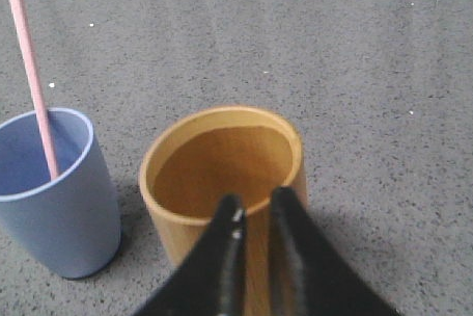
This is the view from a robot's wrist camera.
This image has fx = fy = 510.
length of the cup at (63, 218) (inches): 4.5
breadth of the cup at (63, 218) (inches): 2.8
